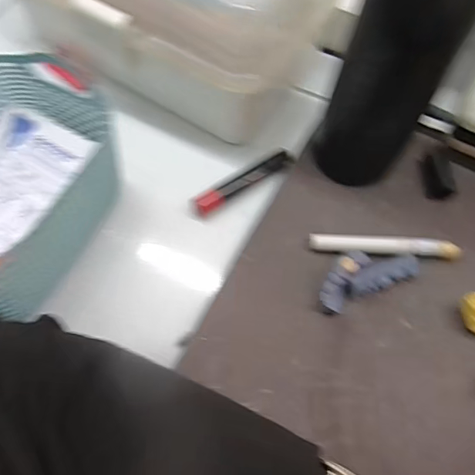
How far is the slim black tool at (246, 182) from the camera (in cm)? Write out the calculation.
Edge pixels: (193, 211), (289, 152)
True size parallel to the image plane ≈ 8.9 cm
Size in pixels = √((289 - 193)² + (211 - 152)²) = 113 px
Focal length ≈ 440 px
Depth = focal length · true size / size in pixels = 440 · 8.9 / 113 = 34.7 cm
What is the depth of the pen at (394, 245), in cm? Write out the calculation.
Edge pixels: (308, 241), (461, 250)
True size parallel to the image plane ≈ 11.3 cm
Size in pixels = √((461 - 308)² + (250 - 241)²) = 153 px
Depth = focal length · true size / size in pixels = 440 · 11.3 / 153 = 32.5 cm
